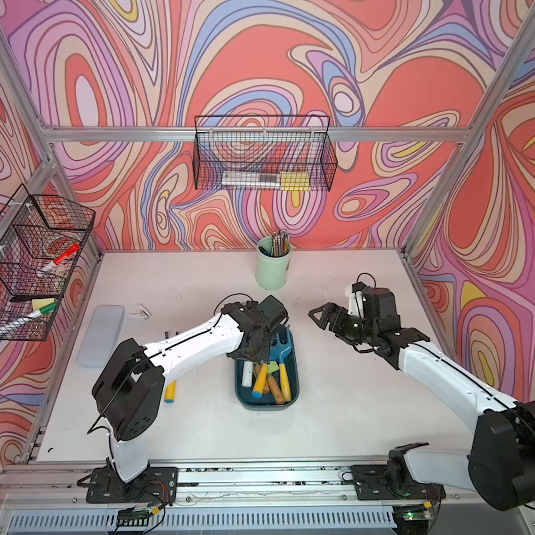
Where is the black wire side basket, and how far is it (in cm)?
(10, 288), 75.3 cm
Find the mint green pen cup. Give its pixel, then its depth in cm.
(273, 253), 106.0 cm
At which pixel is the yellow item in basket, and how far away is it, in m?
(300, 178), 0.926 m
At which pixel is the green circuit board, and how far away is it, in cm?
(138, 515), 71.7 cm
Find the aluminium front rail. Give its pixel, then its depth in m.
(268, 499), 0.737 m
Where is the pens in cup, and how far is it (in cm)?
(280, 244), 102.9 cm
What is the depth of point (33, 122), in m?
0.864
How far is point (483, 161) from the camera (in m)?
0.898
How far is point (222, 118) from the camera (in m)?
0.909
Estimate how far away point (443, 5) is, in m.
0.722
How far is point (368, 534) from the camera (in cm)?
70.4
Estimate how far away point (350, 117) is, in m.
0.907
